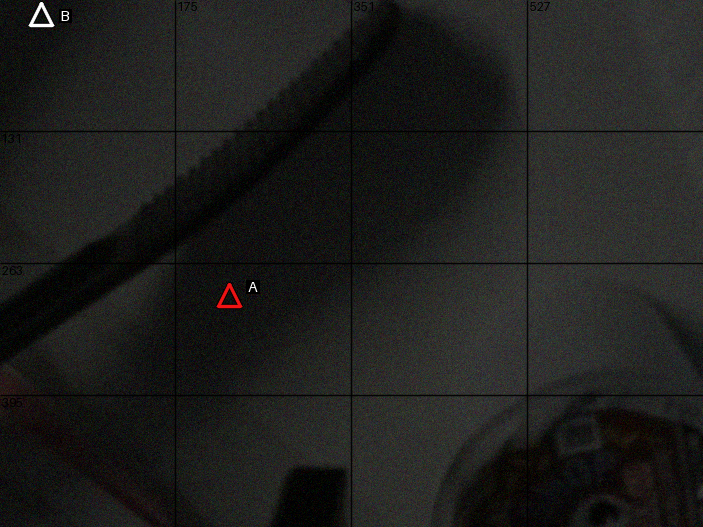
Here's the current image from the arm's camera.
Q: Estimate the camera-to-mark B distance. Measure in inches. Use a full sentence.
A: Relative to the camera, mark B sits at a depth of 7.8 inches.
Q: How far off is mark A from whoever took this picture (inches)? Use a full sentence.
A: The depth of mark A is 8.5 inches.
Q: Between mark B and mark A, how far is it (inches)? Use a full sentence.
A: A string stretched from mark A to mark B would measure 2.0 inches.
